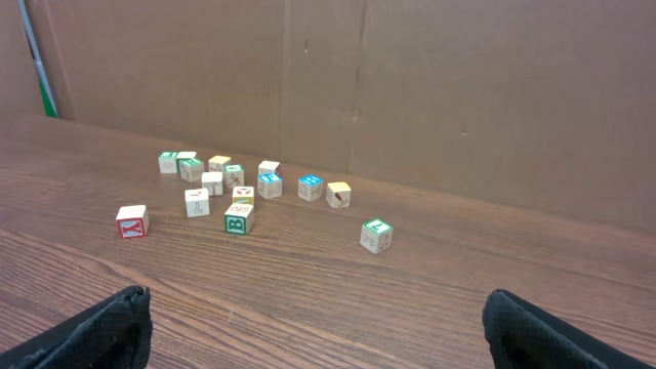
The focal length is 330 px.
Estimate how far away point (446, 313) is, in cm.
34.3
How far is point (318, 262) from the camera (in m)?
0.40
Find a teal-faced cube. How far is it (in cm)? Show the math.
Pixel: (311, 183)
Endpoints: (310, 174), (310, 201)
Apparent size = 201 − 174 = 27 px
True size ≈ 4.3 cm
Depth = focal length × true size / apparent size = 330 × 4.3 / 27 = 52.6 cm
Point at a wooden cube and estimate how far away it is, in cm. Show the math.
Pixel: (240, 214)
Endpoints: (239, 204), (239, 234)
Apparent size = 234 − 204 = 30 px
True size ≈ 4.0 cm
Depth = focal length × true size / apparent size = 330 × 4.0 / 30 = 44.0 cm
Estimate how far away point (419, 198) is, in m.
0.58
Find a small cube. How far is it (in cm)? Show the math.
Pixel: (133, 214)
Endpoints: (131, 206), (133, 237)
Apparent size = √((133 − 131)² + (237 − 206)²) = 31 px
True size ≈ 3.9 cm
Depth = focal length × true size / apparent size = 330 × 3.9 / 31 = 41.5 cm
